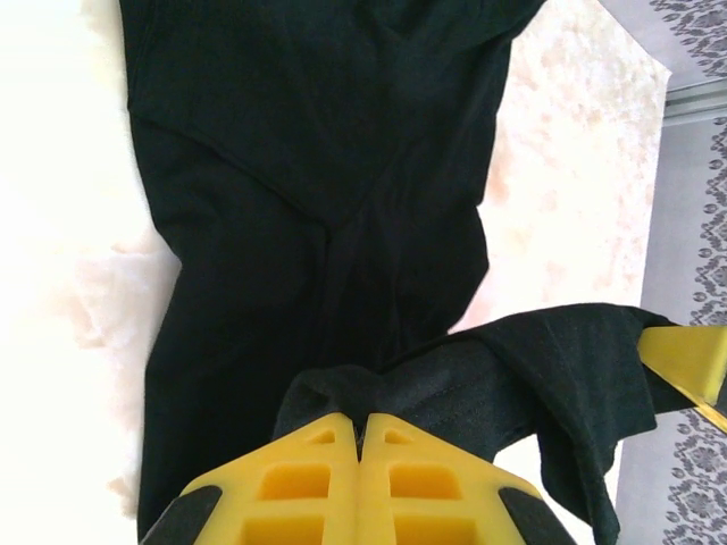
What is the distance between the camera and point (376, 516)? About 5.8 centimetres
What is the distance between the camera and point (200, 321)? About 21.8 centimetres
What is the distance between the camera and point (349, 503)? About 6.1 centimetres
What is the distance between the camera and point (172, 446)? About 21.4 centimetres
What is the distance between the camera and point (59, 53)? About 18.4 centimetres
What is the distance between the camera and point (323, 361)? About 26.4 centimetres
